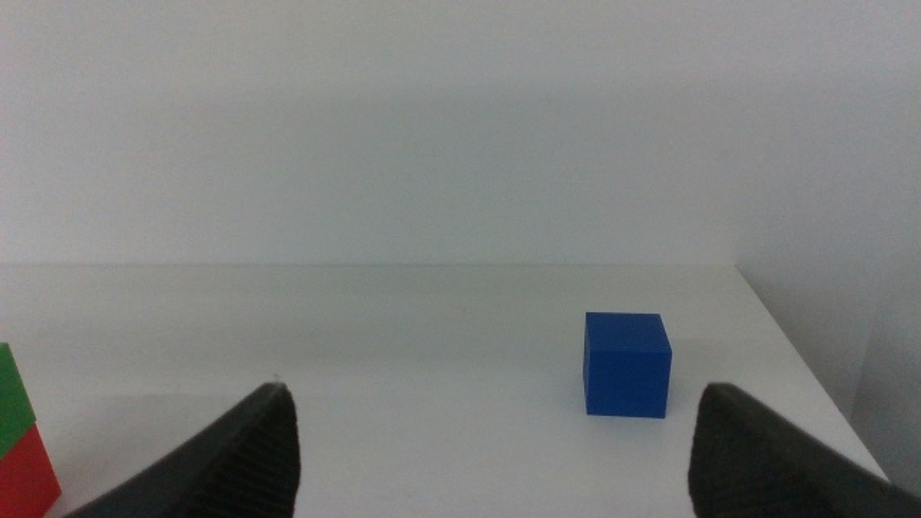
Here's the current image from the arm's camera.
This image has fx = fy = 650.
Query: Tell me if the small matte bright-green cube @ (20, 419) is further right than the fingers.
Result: No
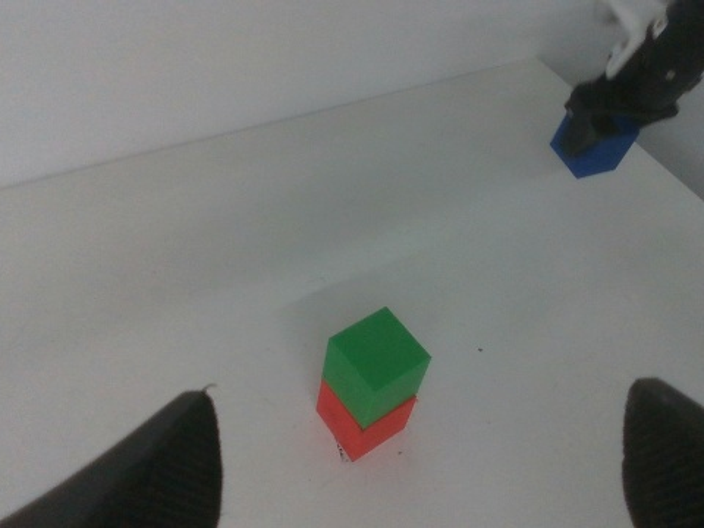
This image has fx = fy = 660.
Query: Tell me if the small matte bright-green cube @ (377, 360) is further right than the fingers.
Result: No
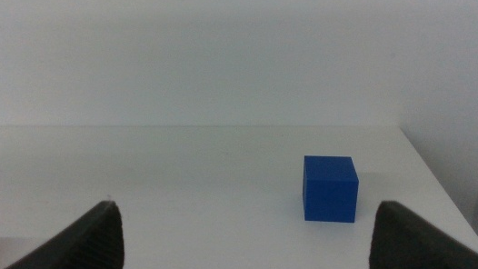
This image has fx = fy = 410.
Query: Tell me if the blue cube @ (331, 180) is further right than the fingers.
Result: Yes
